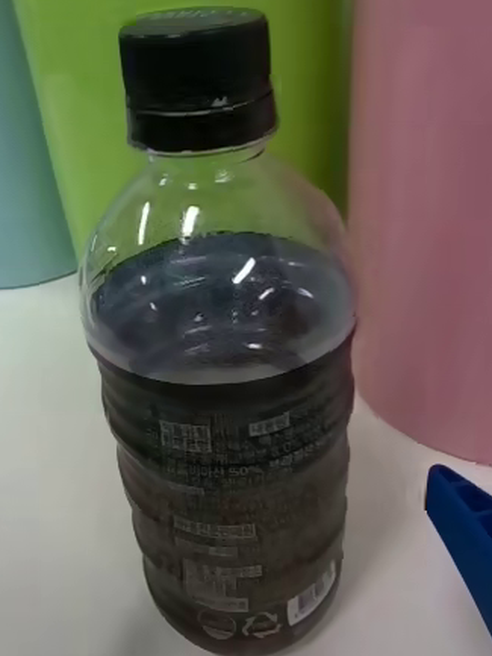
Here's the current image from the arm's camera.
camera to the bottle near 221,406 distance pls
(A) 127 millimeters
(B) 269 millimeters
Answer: (A) 127 millimeters
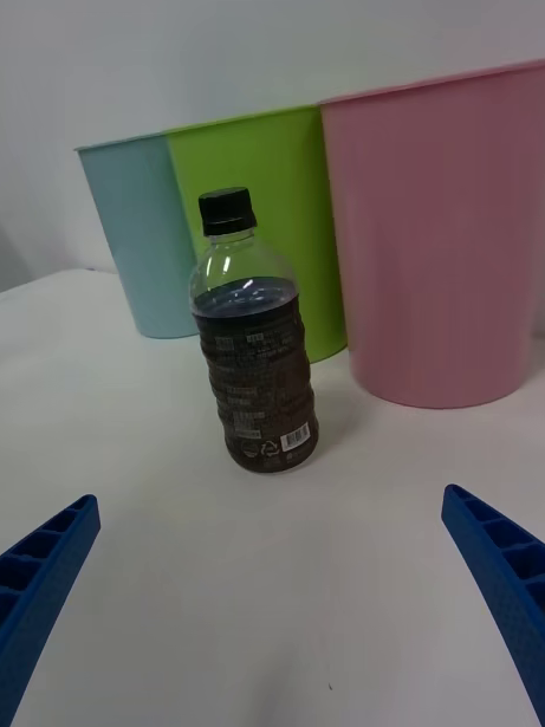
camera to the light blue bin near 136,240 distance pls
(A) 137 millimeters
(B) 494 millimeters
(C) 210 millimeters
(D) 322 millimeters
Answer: (B) 494 millimeters
